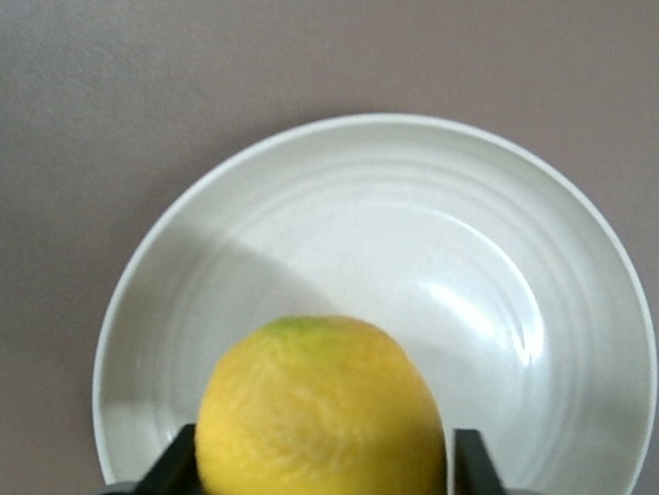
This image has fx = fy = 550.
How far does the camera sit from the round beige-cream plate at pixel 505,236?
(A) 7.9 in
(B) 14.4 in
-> A
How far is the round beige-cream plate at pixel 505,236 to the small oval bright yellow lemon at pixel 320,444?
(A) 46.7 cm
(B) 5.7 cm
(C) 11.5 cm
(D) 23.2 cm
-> C
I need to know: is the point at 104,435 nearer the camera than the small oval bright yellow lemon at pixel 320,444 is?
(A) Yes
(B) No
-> B
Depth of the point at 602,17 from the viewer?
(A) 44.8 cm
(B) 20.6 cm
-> B
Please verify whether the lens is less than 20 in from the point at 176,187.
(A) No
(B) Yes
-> B
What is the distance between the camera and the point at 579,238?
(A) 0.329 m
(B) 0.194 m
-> B
